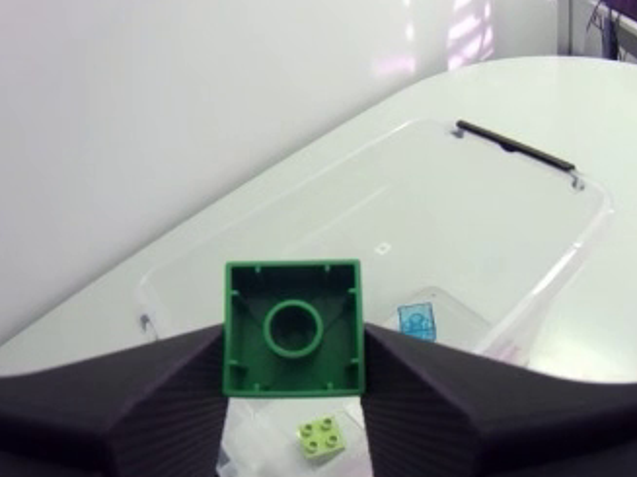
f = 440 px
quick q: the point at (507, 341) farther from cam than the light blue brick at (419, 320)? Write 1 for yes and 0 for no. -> 0
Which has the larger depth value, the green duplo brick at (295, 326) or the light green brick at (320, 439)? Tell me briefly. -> Looks like the light green brick.
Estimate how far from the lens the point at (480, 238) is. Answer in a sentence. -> The point at (480, 238) sits about 37.0 centimetres away.
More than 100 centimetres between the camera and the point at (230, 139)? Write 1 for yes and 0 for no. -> 0
